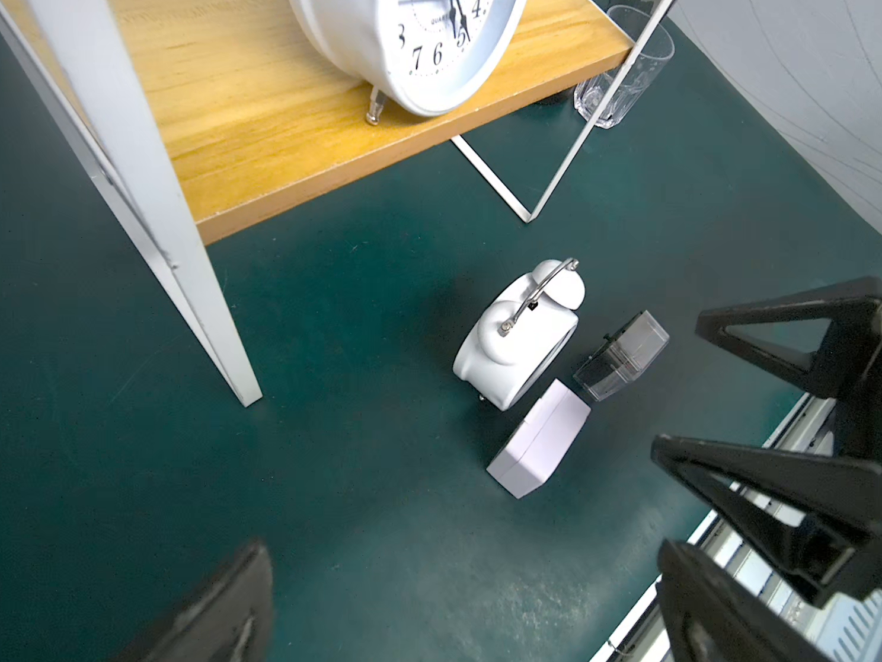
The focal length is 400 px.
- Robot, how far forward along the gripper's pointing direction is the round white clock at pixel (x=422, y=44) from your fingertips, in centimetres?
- 11.3 cm
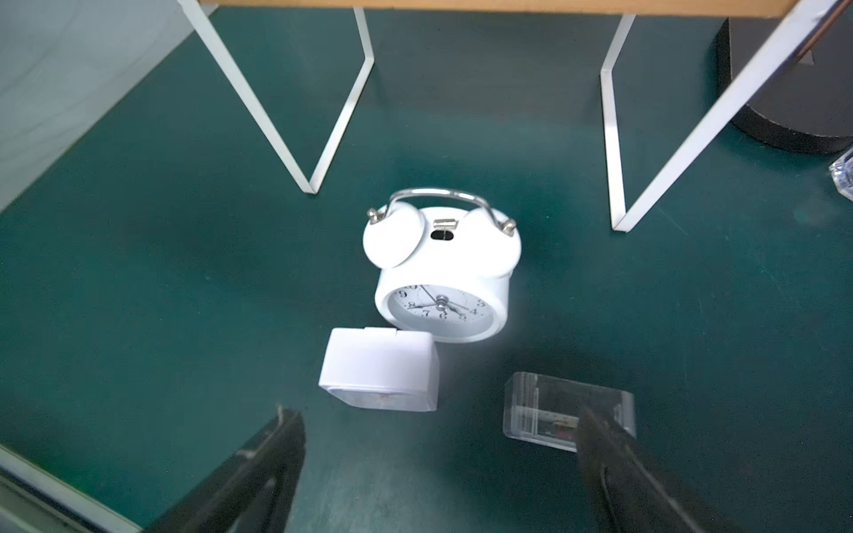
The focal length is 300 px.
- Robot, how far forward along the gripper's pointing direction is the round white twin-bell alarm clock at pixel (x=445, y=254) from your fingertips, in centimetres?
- 8.4 cm
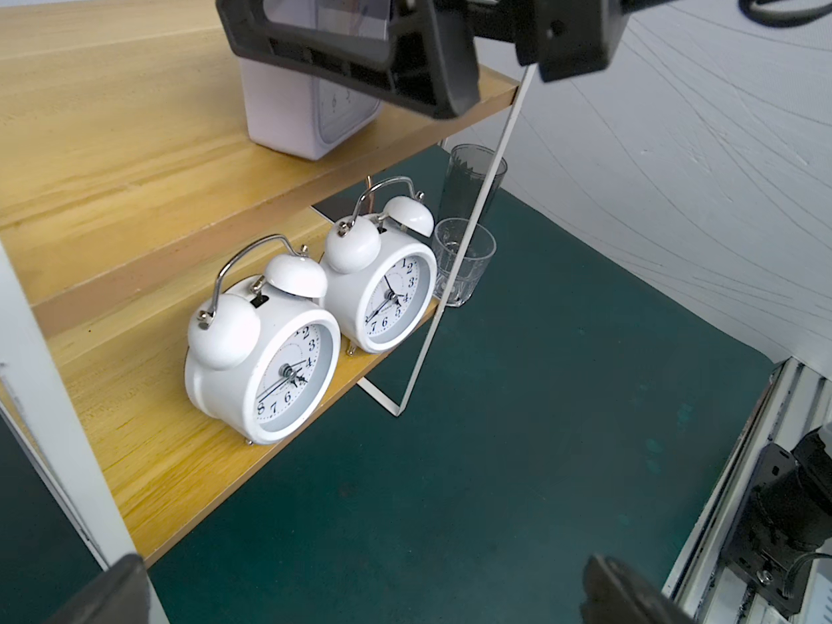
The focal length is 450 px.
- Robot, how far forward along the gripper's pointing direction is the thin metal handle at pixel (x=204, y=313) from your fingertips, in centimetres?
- 12.5 cm
